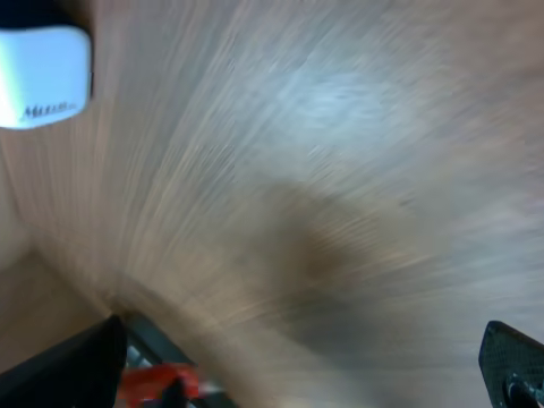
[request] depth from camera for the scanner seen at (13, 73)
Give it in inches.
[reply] 9.0
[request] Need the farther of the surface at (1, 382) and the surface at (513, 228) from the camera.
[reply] surface at (513, 228)
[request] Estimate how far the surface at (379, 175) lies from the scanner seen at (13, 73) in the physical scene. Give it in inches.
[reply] 8.7
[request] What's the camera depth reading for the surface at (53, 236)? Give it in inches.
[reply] 27.2
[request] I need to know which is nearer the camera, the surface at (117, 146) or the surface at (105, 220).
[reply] surface at (117, 146)
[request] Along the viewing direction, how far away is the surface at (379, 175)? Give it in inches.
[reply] 6.7
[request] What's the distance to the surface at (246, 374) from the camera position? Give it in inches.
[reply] 19.7
